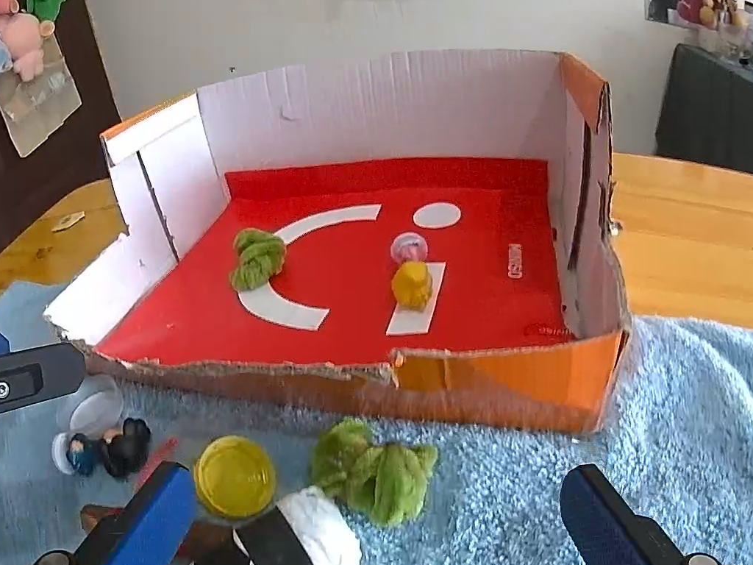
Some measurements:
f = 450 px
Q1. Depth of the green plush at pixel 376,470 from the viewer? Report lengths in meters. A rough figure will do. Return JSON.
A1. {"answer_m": 0.14}

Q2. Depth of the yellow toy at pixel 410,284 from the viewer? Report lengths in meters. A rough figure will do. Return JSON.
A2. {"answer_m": 0.22}

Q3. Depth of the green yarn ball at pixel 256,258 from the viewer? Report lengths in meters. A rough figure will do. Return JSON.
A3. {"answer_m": 0.26}

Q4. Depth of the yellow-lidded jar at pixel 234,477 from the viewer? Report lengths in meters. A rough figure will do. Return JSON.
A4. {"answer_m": 0.16}

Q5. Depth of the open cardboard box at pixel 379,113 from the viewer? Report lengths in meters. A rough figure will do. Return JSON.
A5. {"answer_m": 0.30}

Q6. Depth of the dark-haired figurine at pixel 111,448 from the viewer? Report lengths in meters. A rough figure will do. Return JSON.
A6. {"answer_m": 0.17}

